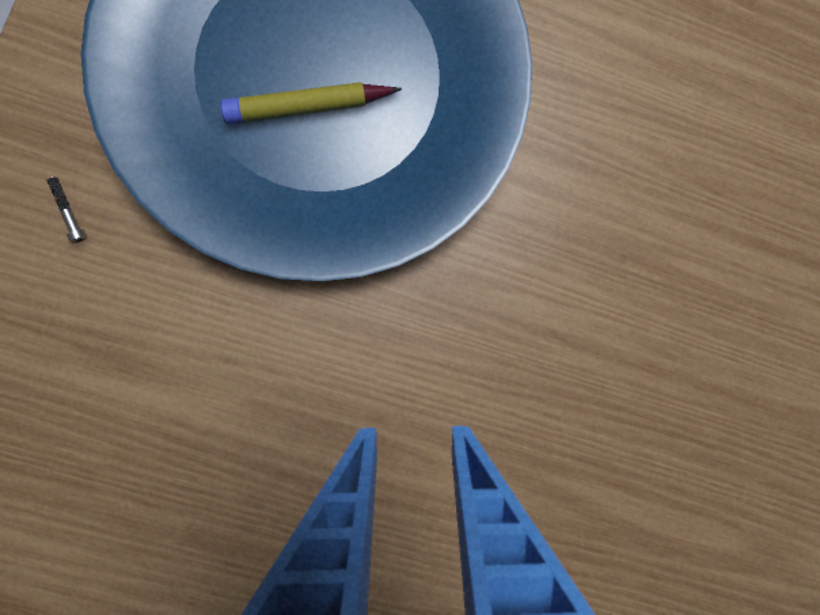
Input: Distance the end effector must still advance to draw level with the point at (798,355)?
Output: 206 millimetres
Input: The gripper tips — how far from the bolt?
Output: 275 millimetres
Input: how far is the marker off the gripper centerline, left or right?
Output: Left 63 millimetres
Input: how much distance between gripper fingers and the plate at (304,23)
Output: 286 millimetres
